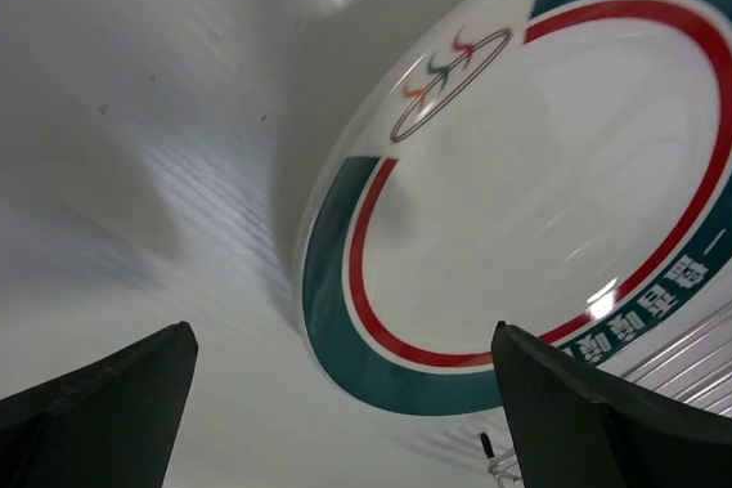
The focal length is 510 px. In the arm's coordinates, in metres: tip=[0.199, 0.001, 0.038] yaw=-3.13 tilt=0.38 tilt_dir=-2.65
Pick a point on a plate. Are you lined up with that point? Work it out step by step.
Plate: pixel (552, 173)
Where the gripper would land: (319, 283)
Offset right in the picture: about 0.089 m
Offset up in the picture: about 0.020 m
Picture right, in the arm's axes = (cos(yaw), sin(yaw)) = (cos(-3.13), sin(-3.13)) = (-1.000, -0.012)
Picture up, in the arm's axes = (-sin(yaw), cos(yaw)) = (0.012, -1.000)
Move = offset right * picture right + offset up * picture up = 0.089 * (-1.000, -0.012) + 0.020 * (0.012, -1.000) = (-0.089, -0.021) m
Goal = tip + move = (0.199, 0.001) + (-0.089, -0.021) = (0.110, -0.020) m
Length of the move = sqrt((-0.089)^2 + (-0.021)^2) = 0.091 m
Lined up (within 0.02 m)? 0.091 >= 0.02, so no
